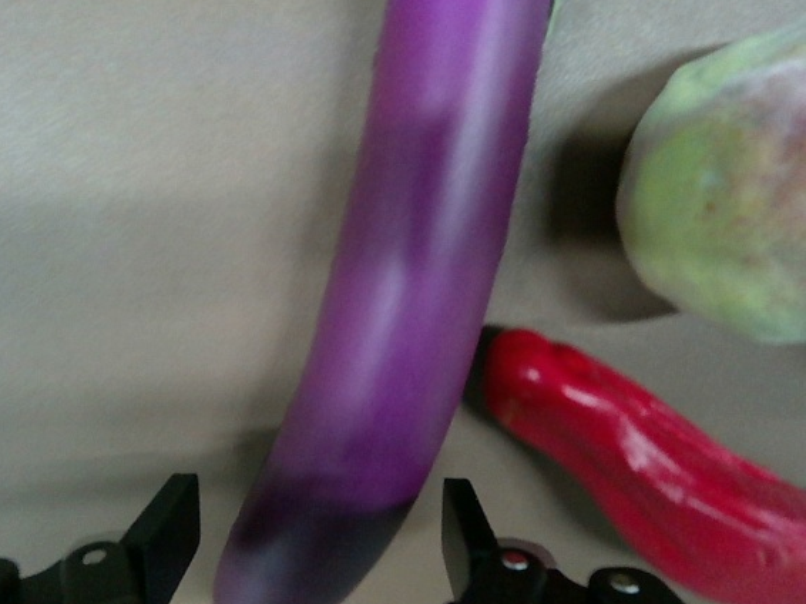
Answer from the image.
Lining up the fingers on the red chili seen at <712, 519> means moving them 0.103m right and 0.010m up.
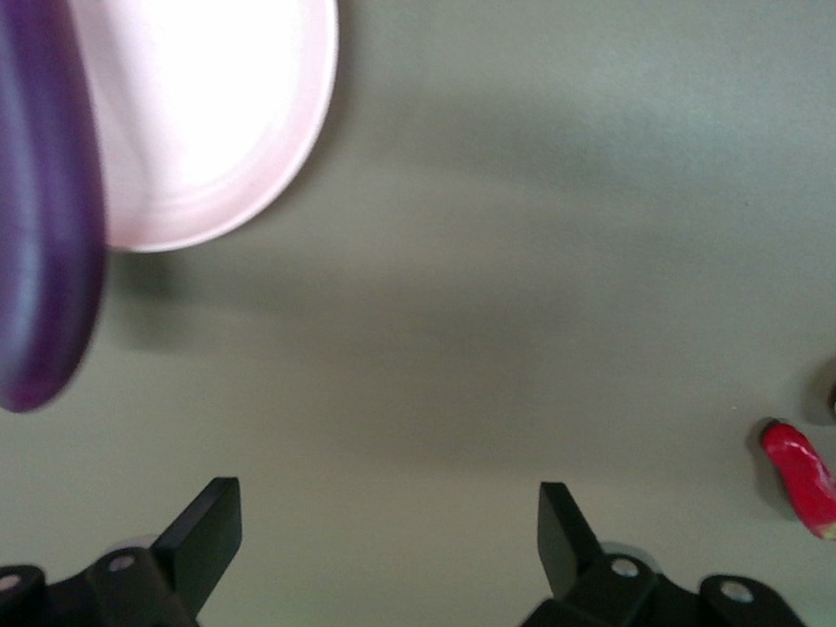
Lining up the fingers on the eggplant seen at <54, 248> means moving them 0.140m left and 0.087m up.
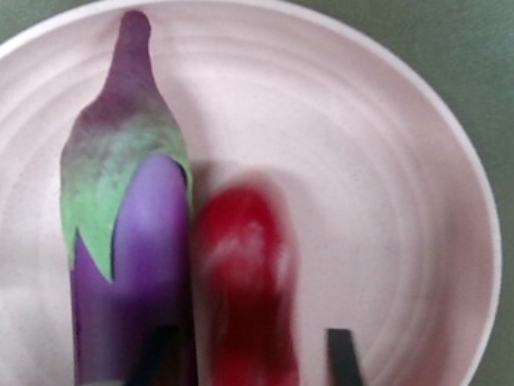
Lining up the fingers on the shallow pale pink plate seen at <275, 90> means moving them 0.006m right and 0.085m up.
